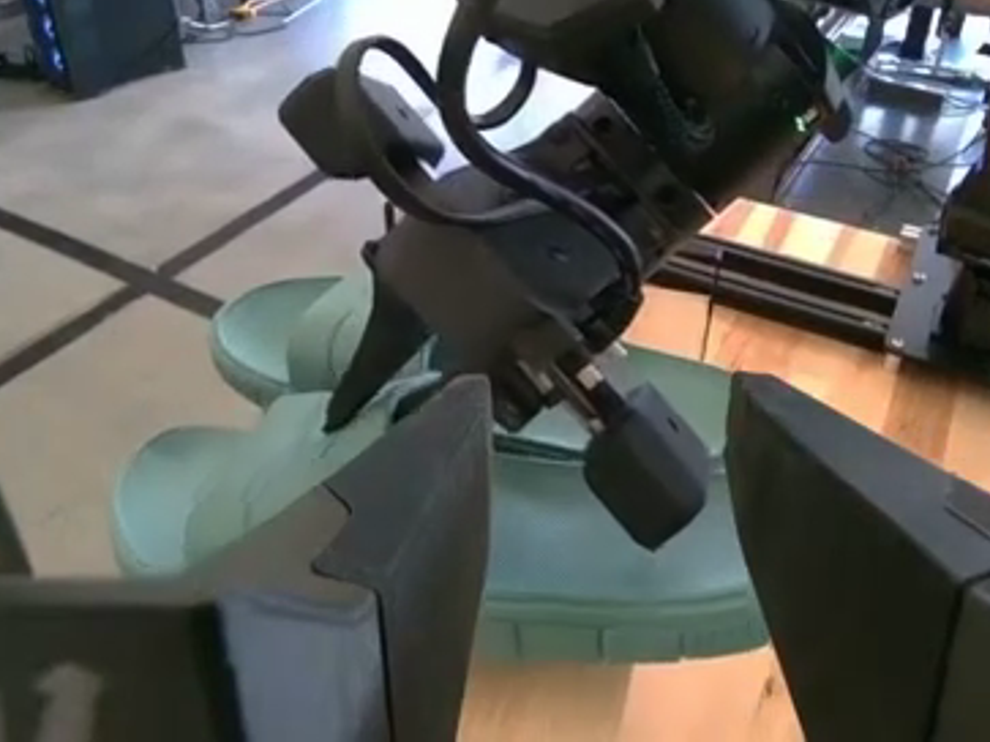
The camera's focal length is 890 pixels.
Operator: Along the gripper's forward direction, how far do the fingertips have left to the teal slide?
(A) 21.3 cm (B) 14.5 cm (C) 9.9 cm
Robot: (B) 14.5 cm
Operator: Up or down relative to the camera picture to get the arm pointing at the teal slide?
(A) up (B) down
Robot: (B) down
